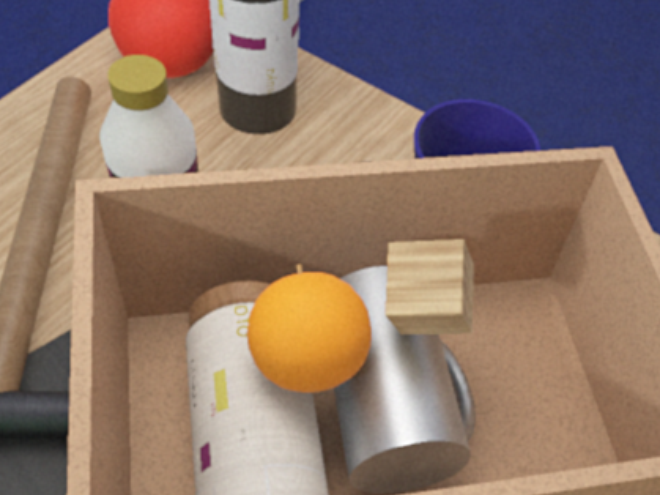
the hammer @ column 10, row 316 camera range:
0.493m
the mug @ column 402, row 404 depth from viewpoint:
0.408m
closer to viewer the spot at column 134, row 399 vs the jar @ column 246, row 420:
the jar @ column 246, row 420
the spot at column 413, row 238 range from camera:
0.501m
